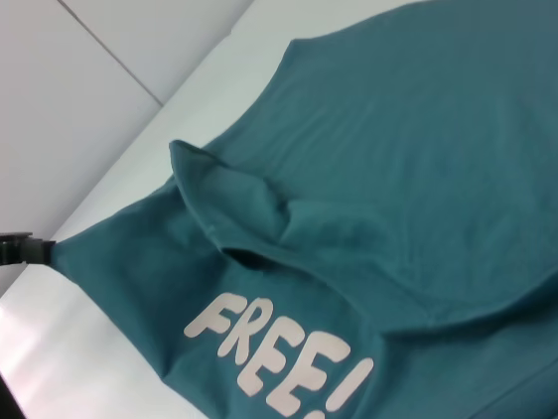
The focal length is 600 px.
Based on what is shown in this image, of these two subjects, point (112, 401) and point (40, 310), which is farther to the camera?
point (40, 310)

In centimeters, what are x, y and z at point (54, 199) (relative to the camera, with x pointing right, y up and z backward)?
(-34.1, 1.6, -91.2)

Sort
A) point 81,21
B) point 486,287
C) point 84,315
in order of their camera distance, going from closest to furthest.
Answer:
point 486,287
point 84,315
point 81,21

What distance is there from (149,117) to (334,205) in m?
0.611

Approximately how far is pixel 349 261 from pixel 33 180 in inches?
25.57

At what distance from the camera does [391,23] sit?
0.600 m

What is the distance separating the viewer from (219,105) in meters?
0.789

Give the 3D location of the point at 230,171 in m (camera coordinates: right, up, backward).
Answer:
(-0.046, 0.037, -0.576)

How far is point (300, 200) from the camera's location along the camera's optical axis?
0.480 meters

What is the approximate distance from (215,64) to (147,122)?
15.3cm

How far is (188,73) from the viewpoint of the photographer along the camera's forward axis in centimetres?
100.5

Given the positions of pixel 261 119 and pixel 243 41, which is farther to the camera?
pixel 243 41

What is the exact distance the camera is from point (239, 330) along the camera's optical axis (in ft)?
1.368

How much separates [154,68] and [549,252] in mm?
791

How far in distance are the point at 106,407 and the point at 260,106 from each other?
0.348 metres

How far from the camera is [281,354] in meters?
0.371

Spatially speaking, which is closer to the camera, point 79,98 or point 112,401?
point 112,401

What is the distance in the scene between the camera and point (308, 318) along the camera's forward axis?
0.379 meters

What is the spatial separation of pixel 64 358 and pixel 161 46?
563mm

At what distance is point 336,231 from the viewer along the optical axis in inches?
16.58

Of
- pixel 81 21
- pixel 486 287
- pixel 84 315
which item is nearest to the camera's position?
pixel 486 287

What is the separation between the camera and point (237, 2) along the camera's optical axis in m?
1.040

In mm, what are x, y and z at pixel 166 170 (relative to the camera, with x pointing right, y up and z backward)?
(-142, 49, -756)
